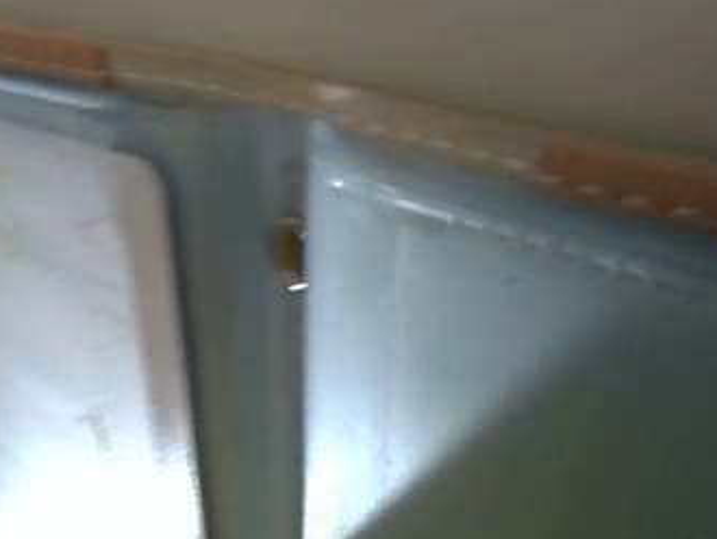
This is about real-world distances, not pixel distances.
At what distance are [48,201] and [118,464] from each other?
3.3 cm

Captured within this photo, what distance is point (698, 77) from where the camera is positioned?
0.055 m

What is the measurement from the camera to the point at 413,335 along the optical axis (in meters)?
0.065

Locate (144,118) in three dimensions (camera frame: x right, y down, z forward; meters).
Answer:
(-0.019, -0.013, 0.077)

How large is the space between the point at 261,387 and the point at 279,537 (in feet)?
0.062

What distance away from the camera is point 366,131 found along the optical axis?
69 millimetres

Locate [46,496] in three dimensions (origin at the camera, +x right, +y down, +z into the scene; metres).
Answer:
(-0.045, 0.032, 0.116)

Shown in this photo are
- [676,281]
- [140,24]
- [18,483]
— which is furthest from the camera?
[18,483]

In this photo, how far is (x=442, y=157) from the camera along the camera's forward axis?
65 millimetres

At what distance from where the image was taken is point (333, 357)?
71mm

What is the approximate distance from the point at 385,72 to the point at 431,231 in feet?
0.045

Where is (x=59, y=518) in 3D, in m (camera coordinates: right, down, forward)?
(-0.043, 0.036, 0.118)

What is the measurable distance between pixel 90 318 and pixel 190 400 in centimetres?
1.5

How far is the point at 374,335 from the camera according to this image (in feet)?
0.221

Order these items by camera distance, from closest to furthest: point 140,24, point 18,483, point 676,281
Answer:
point 676,281
point 140,24
point 18,483

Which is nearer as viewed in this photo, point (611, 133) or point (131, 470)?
point (611, 133)

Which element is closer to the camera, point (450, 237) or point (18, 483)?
point (450, 237)

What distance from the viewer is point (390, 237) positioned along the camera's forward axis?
0.209 feet

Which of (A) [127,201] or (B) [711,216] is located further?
(A) [127,201]

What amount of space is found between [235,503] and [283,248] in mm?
33

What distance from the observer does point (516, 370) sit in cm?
6.1

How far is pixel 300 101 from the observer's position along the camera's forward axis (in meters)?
0.072
